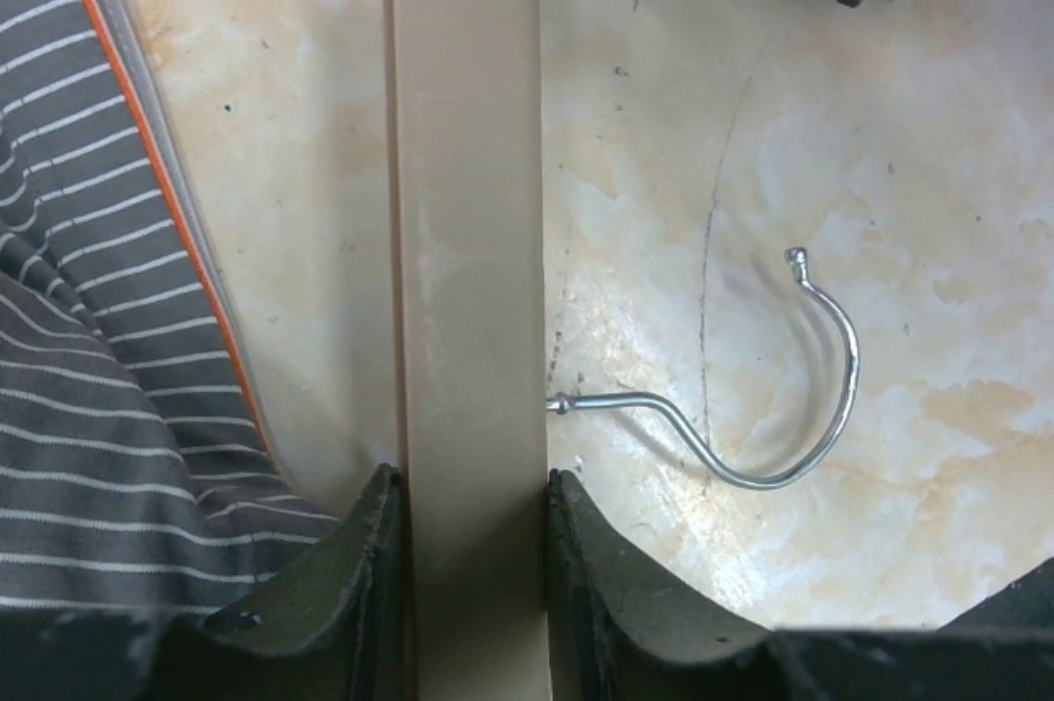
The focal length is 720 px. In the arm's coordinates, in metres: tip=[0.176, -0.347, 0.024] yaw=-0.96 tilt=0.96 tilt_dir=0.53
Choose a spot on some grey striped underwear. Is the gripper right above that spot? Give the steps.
Grey striped underwear: at (19, 462)
Going straight down, the gripper lands at: (481, 489)
Gap right in the picture ≈ -0.088 m
Gap up in the picture ≈ 0.005 m
Picture right, in the arm's axes = (cos(yaw), sin(yaw)) = (cos(-0.96), sin(-0.96)) = (0.574, -0.819)
Picture up, in the arm's axes = (-sin(yaw), cos(yaw)) = (0.819, 0.574)
Move = gap right × picture right + gap up × picture up = -0.088 × (0.574, -0.819) + 0.005 × (0.819, 0.574) = (-0.046, 0.075) m
New position = tip + move = (0.176, -0.347) + (-0.046, 0.075) = (0.130, -0.272) m
Length of the move = √((-0.046)² + 0.075²) = 0.088 m
Lined up (within 0.02 m)? 0.088 ≥ 0.02, so no
